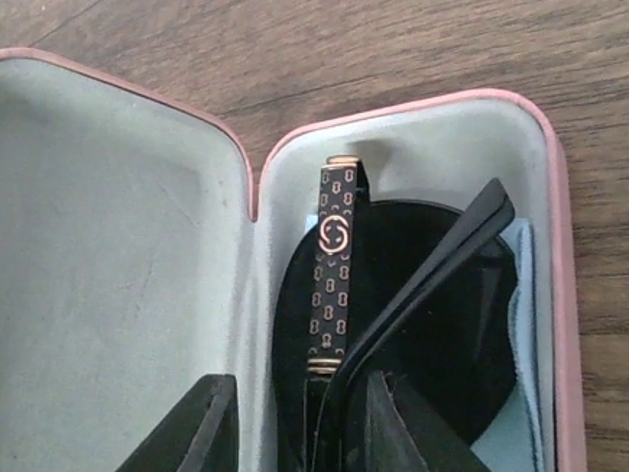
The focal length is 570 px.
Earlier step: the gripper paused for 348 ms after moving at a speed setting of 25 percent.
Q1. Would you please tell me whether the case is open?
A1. Yes, it is open.

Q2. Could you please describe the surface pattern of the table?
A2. It has a brown wood-grain pattern with darker streaks.

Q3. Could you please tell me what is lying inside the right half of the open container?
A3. A pair of dark sunglasses

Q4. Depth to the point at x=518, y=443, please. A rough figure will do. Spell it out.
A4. ten centimetres

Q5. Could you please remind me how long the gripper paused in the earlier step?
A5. 348 ms

